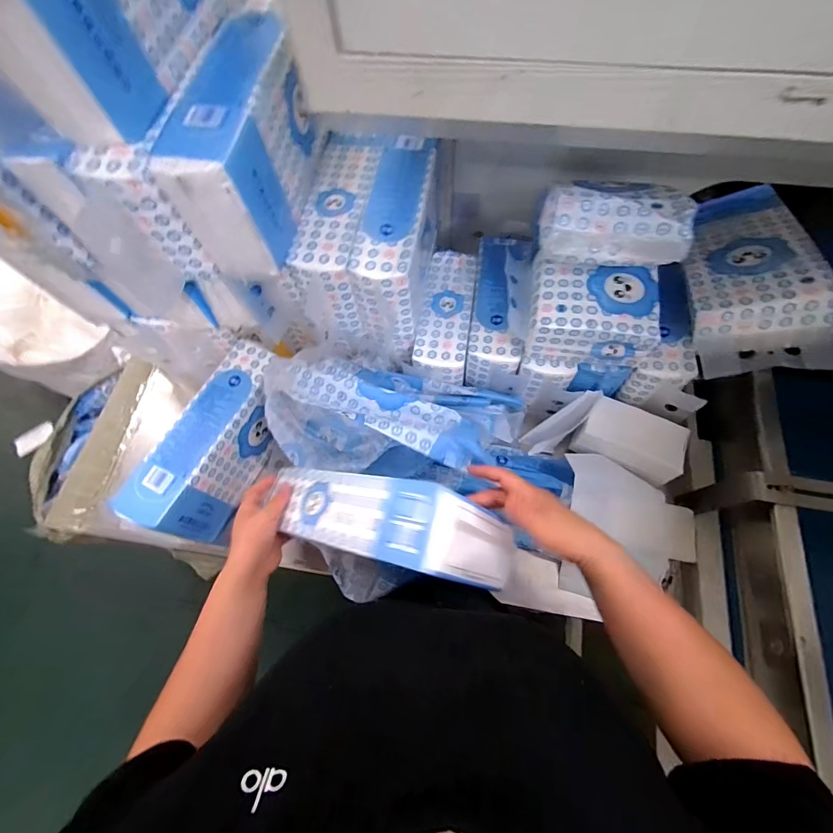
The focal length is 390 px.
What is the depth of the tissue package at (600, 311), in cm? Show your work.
Opposite edges: (530, 311), (659, 311)
Physical size ≈ 19.9 cm
Size in pixels = 659 − 530 = 129 px
Depth = focal length × physical size ÷ size in pixels = 390 × 19.9 ÷ 129 = 60.2 cm
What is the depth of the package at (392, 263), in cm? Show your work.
Opposite edges: (426, 140), (380, 351)
Physical size ≈ 36.0 cm
Size in pixels = √((426 − 380)² + (351 − 140)²) = 216 px
Depth = focal length × physical size ÷ size in pixels = 390 × 36.0 ÷ 216 = 65.0 cm
